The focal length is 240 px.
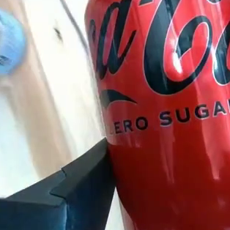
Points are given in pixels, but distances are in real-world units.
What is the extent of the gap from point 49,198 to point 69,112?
16.5 centimetres

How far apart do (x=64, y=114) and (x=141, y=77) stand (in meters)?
0.16

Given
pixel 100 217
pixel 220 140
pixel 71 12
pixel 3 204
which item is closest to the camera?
pixel 3 204

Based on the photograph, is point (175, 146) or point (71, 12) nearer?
point (175, 146)

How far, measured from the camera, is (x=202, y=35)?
0.228 ft

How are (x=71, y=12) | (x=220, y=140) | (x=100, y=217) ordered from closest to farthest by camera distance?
(x=220, y=140)
(x=100, y=217)
(x=71, y=12)

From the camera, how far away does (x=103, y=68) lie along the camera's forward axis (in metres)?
0.09

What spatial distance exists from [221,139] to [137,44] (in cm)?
4.0

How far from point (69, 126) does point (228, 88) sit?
17.5cm

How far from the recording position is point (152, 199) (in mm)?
79

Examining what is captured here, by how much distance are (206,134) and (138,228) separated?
41 millimetres

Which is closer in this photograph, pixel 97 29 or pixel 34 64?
pixel 97 29

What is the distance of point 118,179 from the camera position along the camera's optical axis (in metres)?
0.09

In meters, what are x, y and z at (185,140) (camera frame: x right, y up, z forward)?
(0.022, -0.008, 0.071)

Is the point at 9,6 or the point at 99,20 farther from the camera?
the point at 9,6

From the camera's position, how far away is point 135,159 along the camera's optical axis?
0.264 feet

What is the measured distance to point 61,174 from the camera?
0.254ft

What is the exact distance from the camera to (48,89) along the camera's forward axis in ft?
0.76

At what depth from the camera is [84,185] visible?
0.07 m

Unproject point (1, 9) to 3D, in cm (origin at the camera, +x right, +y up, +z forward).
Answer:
(-10.1, 9.6, 23.8)

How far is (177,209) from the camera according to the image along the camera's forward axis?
75mm

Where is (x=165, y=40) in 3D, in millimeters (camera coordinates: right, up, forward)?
(16, 23, 72)
